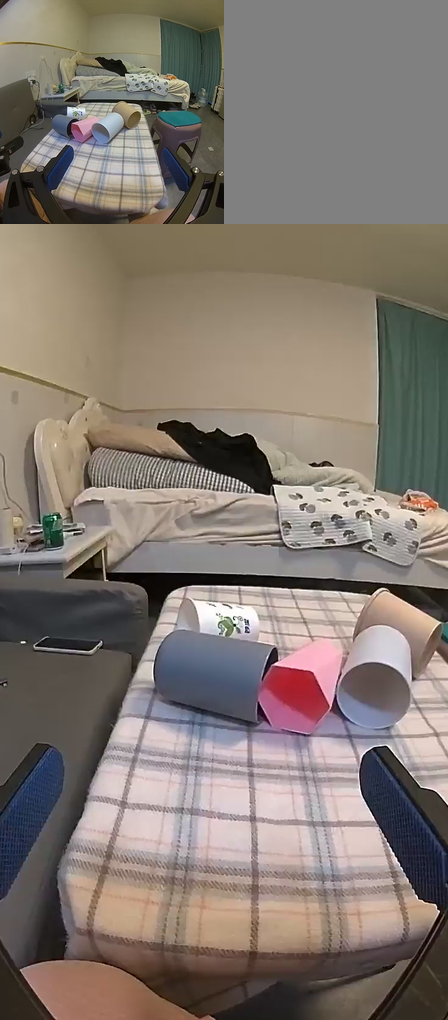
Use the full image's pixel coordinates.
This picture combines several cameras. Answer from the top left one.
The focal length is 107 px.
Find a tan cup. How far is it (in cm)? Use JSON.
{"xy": [127, 114], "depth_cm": 37.2}
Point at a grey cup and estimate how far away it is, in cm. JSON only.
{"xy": [63, 125], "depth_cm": 31.3}
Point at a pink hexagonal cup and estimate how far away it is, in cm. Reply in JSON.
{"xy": [84, 129], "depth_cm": 31.1}
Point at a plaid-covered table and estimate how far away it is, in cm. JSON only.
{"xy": [108, 172], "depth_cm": 22.5}
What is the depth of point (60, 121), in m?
0.328
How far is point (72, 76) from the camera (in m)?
1.608
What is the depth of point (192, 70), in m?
2.591
